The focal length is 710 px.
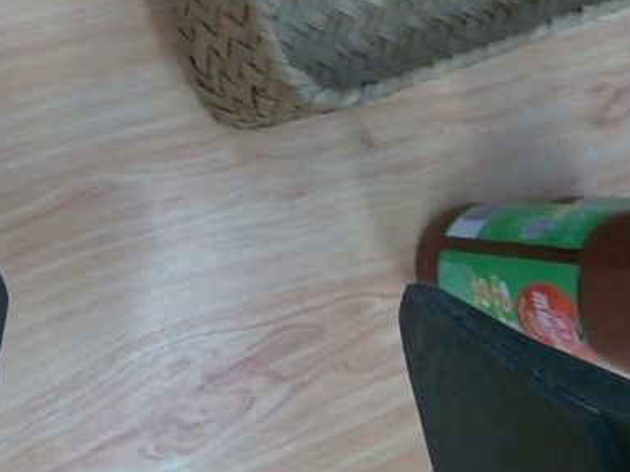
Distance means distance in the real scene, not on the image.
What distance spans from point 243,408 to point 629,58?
0.243 m

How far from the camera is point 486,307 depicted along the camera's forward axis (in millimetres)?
267

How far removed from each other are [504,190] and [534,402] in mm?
234

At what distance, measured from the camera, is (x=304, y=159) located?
0.902ft

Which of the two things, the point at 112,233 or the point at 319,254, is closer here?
the point at 112,233

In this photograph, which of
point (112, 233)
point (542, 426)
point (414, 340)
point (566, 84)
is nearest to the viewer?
point (542, 426)

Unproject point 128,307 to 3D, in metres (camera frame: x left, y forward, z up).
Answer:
(0.066, 0.245, -0.025)

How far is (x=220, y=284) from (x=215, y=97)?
0.224 ft

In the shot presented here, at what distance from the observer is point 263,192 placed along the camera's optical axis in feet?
0.877

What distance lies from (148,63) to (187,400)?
0.404 ft

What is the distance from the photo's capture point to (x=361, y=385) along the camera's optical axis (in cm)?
29.2

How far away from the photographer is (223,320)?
26.3 cm

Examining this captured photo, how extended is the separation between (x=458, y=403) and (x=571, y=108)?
248 mm

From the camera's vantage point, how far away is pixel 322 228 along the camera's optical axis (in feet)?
0.918

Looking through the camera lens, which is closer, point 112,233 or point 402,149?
point 112,233

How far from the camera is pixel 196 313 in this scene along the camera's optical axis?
25.7cm

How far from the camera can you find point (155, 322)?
25.0 cm

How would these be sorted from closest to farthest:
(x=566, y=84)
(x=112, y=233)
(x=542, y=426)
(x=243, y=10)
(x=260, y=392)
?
(x=542, y=426) < (x=243, y=10) < (x=112, y=233) < (x=260, y=392) < (x=566, y=84)

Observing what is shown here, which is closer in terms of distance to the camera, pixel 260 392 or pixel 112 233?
pixel 112 233

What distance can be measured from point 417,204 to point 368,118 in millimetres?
41

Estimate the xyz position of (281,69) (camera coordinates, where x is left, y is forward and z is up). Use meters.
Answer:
(0.010, 0.201, 0.047)

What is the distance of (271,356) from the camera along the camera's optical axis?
0.893 feet

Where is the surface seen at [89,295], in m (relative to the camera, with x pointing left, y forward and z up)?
(0.079, 0.238, -0.021)
